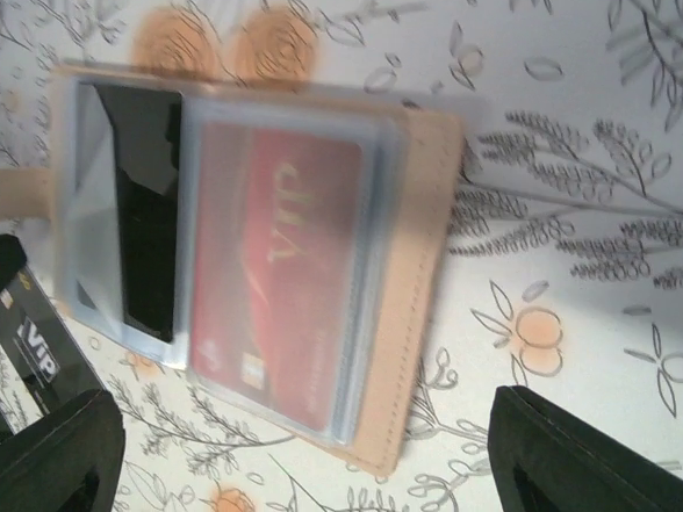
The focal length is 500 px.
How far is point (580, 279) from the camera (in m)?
0.116
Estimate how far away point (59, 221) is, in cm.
19.4
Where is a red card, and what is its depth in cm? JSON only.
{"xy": [279, 175], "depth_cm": 13.9}
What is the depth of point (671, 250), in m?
0.106
